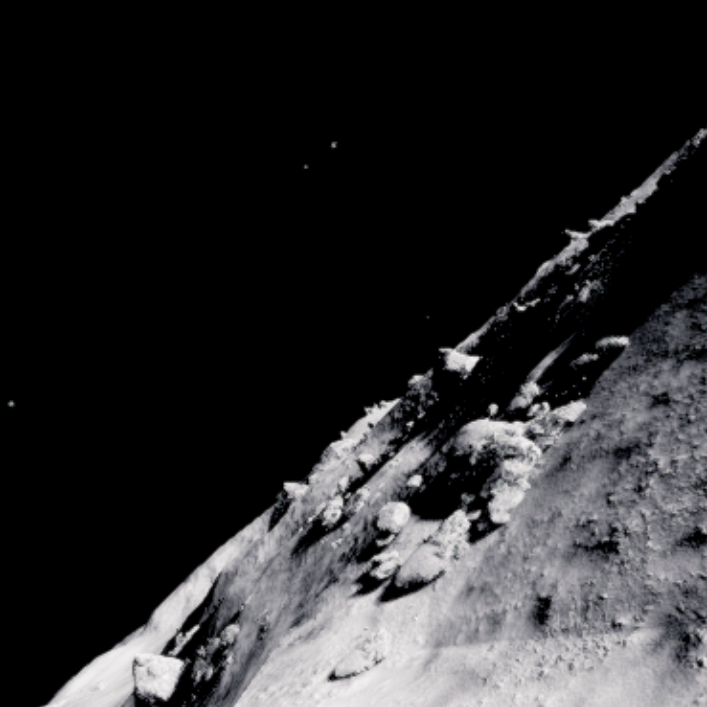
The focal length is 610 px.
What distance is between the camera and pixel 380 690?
736 centimetres

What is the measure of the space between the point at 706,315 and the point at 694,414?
11.0ft

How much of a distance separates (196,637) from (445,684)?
40371 millimetres

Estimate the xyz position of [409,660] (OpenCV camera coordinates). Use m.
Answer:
(0.78, 4.38, 8.11)

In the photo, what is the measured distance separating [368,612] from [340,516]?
82.3ft

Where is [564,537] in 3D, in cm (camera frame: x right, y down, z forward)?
(283, 247, 771)

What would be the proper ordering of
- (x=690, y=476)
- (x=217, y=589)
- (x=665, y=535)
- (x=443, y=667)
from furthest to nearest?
(x=217, y=589)
(x=443, y=667)
(x=690, y=476)
(x=665, y=535)

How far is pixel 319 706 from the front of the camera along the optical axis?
7.74 m

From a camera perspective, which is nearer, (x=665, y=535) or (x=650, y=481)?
(x=665, y=535)

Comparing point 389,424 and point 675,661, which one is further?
point 389,424

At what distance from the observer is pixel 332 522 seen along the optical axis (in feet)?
113

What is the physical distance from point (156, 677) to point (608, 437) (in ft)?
119

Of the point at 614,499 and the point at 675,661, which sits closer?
the point at 675,661

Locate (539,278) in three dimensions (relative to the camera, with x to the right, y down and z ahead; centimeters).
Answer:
(1929, -729, 6384)

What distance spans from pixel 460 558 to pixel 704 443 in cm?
465

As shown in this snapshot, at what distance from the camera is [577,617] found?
5893mm

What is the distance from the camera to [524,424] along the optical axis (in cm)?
1245

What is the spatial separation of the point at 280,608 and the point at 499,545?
24.6 metres

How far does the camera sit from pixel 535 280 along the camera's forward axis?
6535 cm

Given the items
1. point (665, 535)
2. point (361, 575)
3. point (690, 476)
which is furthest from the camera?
point (361, 575)

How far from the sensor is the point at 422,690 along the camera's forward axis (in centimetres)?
668

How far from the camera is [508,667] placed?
5.85 m

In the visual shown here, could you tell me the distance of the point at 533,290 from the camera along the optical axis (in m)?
62.8
